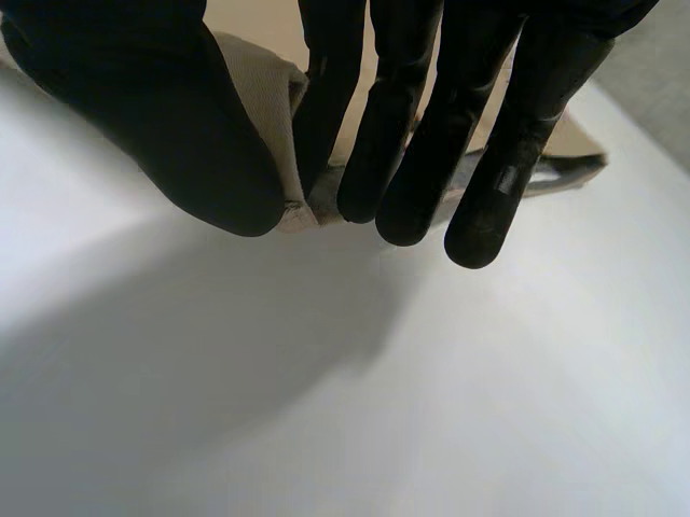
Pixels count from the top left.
* **the spot at (257, 354) depth from viewpoint:** 14.9 centimetres.
* **estimated depth of the spot at (612, 169):** 45.2 centimetres.
* **the spot at (271, 293) depth value:** 16.6 centimetres.
* **depth of the spot at (139, 349):** 13.2 centimetres.
